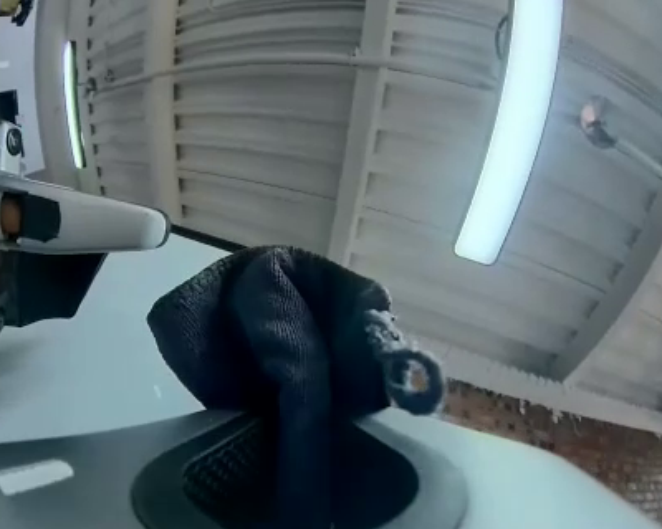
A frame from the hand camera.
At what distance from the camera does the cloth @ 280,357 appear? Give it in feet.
0.3 ft
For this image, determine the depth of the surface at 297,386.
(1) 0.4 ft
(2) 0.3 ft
2
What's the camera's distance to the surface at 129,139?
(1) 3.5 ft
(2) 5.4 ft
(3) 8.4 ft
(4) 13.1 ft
2
